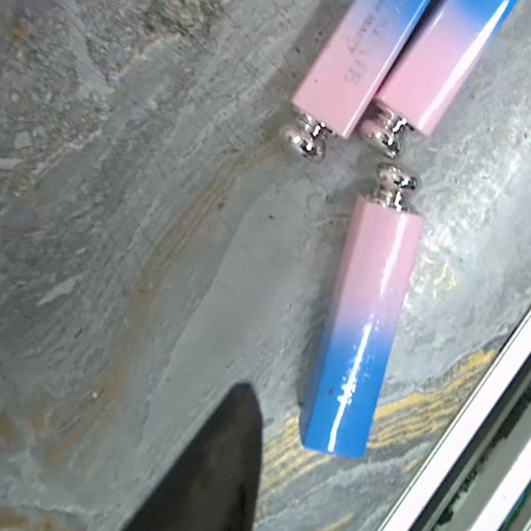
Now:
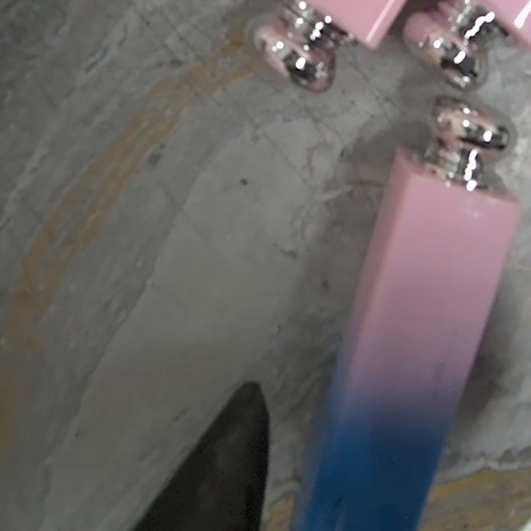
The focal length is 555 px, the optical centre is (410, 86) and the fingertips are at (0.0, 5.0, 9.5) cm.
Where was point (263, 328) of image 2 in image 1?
[281, 306]
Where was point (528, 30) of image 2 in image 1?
[423, 128]
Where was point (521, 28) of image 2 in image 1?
[420, 127]
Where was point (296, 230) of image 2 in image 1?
[300, 245]
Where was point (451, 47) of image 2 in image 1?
[385, 137]
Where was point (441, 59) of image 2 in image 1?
[380, 143]
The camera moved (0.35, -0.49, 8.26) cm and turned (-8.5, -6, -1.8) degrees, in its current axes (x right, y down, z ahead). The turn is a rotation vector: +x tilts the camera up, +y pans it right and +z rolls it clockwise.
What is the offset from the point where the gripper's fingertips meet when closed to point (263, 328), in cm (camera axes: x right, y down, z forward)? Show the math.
In image 1: (281, 306)
Lens distortion: small
Corrected for the turn = (281, 306) rotated by (8.5, 6, 1.8) degrees = (340, 209)
Parallax in y = 209 - 328 = -119 px
Pixels from centre = 209 - 86 = 123 px
Depth = (focal length × move down - pixels from centre × move ahead) / parallax = (555 × (-0.49) - 123 × 8.26) / (-119) = (-271.95 - 1015.98) / (-119) = -1287.93 / (-119) = 10.8 cm
Right of the camera ≈ -2.9 cm
Down from the camera ≈ 4.4 cm
From the fingertips = (right, down, depth) - fingertips = (-2.9, 4.4, 10.8) - (0.0, 5.0, 9.5) = (-2.9, -0.6, 1.3) cm
Between the fingers? maybe
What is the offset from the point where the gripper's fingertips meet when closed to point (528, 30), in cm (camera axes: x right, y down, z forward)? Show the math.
In image 1: (423, 128)
Lens distortion: small
Corrected for the turn = (423, 128) rotated by (8.5, 6, 1.8) degrees = (482, 47)
Parallax in x = 482 - 528 = -46 px
Pixels from centre = 482 - 410 = 72 px
Depth = (focal length × move right - pixels from centre × move ahead) / parallax = (555 × 0.35 - 72 × 8.26) / (-46) = (194.25 - 594.72) / (-46) = -400.47 / (-46) = 8.7 cm
Right of the camera = (x - centre x) × depth / focal length = (528 - 410) × 8.7 / 555 = 1.8 cm
Down from the camera = (y - centre y) × depth / focal length = (30 - 86) × 8.7 / 555 = -0.9 cm
From the fingertips = (right, down, depth) - fingertips = (1.8, -0.9, 8.7) - (0.0, 5.0, 9.5) = (1.8, -5.9, -0.8) cm
Between the fingers? no
